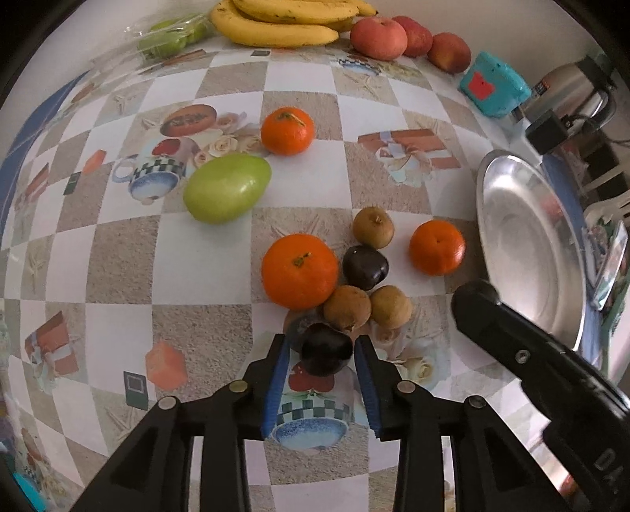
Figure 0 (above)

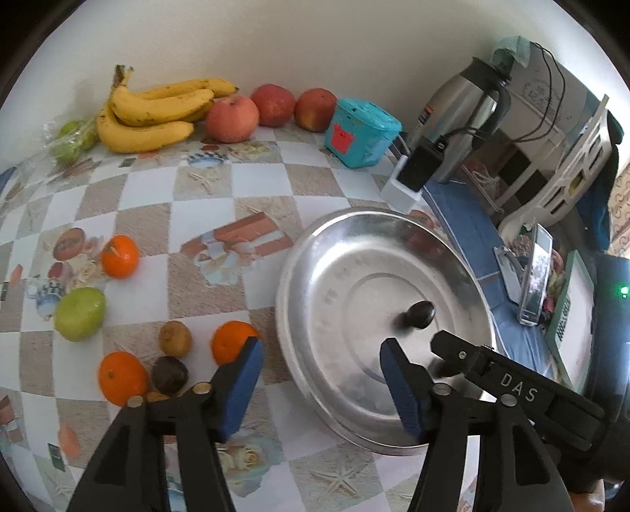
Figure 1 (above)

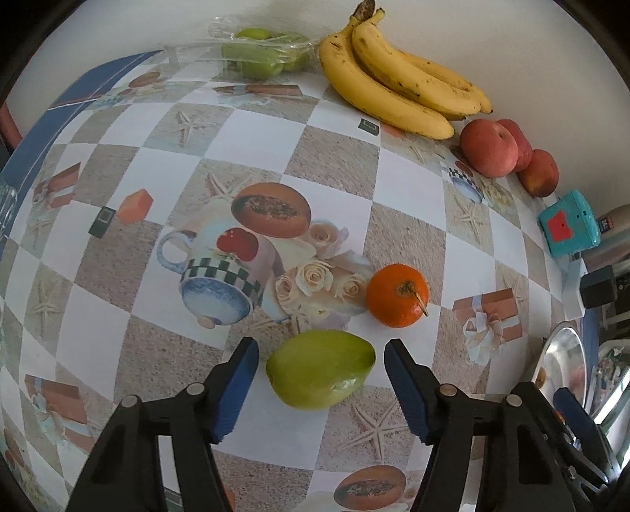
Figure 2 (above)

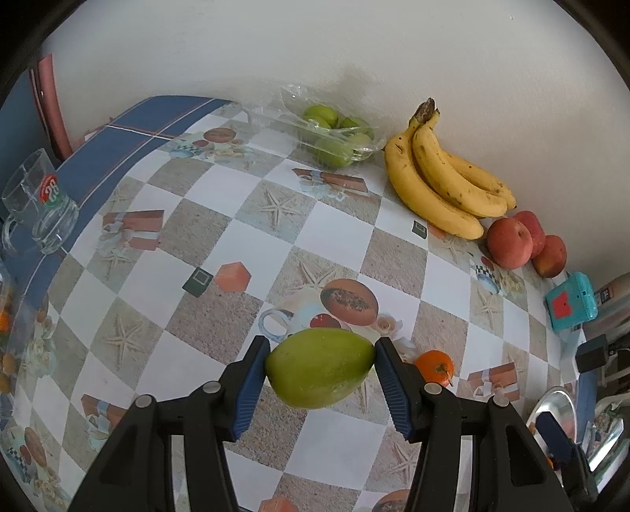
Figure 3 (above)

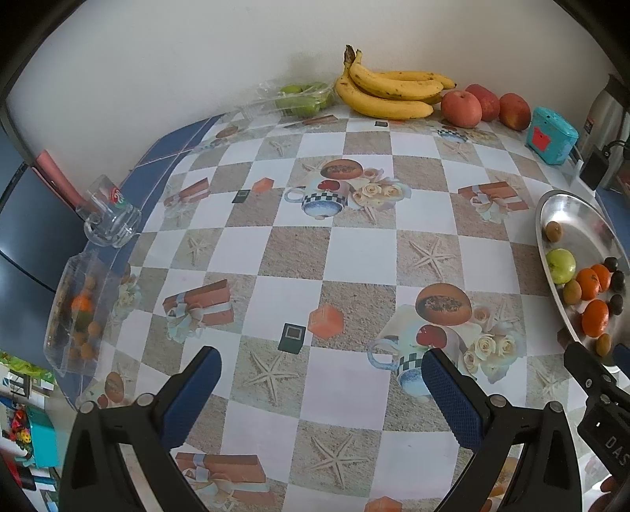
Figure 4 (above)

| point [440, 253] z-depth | 21 centimetres |
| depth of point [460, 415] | 7 centimetres |
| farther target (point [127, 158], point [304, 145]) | point [127, 158] |
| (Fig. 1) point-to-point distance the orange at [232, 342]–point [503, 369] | 16 centimetres |
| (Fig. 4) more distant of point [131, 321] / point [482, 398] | point [131, 321] |
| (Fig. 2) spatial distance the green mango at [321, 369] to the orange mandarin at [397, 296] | 5 centimetres |
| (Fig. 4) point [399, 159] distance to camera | 28 centimetres |
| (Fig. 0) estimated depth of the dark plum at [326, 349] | 12 centimetres |
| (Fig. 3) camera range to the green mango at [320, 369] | 9 centimetres |
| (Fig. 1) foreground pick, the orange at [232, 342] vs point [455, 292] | the orange at [232, 342] |
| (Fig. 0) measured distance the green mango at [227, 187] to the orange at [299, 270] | 6 centimetres |
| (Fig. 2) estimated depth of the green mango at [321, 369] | 10 centimetres |
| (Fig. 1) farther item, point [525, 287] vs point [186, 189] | point [525, 287] |
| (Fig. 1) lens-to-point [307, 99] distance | 31 centimetres |
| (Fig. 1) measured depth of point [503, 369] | 9 centimetres |
